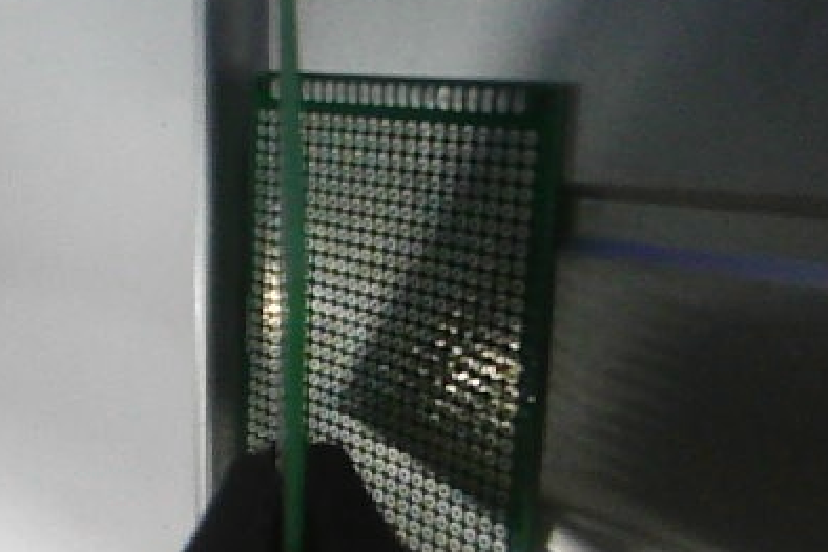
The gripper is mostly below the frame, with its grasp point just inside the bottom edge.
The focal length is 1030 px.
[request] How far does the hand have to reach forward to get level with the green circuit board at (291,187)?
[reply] 0.7 in
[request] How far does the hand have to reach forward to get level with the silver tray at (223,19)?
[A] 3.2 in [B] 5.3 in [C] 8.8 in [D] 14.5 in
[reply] A
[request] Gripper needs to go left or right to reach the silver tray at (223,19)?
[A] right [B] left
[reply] B
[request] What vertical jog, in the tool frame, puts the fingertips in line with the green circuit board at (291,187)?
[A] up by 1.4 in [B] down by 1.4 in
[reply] A
